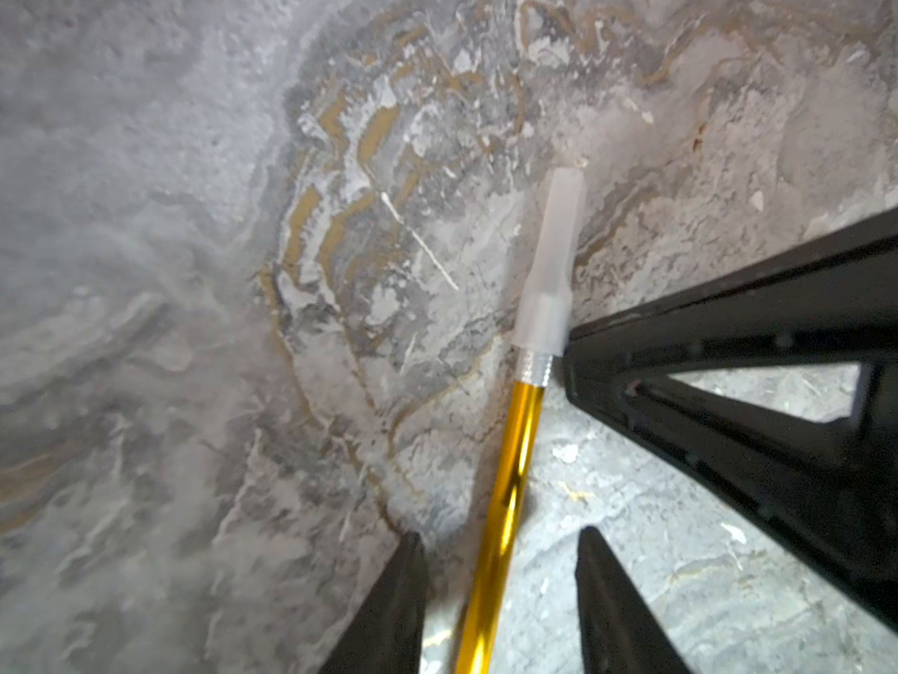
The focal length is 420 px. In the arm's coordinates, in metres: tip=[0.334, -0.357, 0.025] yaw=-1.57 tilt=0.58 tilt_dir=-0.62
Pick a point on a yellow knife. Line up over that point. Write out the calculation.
Yellow knife: pixel (502, 496)
Going straight down, the gripper lands at: (496, 537)
Error right in the image: about 0.002 m
Error up in the image: about 0.009 m
Image right, in the arm's axes = (cos(yaw), sin(yaw)) = (cos(-1.57), sin(-1.57)) = (0.001, -1.000)
Image up, in the arm's axes = (-sin(yaw), cos(yaw)) = (1.000, 0.001)
Move = error right * image right + error up * image up = 0.002 * (0.001, -1.000) + 0.009 * (1.000, 0.001) = (0.009, -0.002) m
Target = tip + move = (0.334, -0.357) + (0.009, -0.002) = (0.343, -0.359) m
Distance to move = sqrt(0.009^2 + (-0.002)^2) = 0.009 m
Lined up before moving (within 0.02 m)? 0.009 < 0.02, so yes
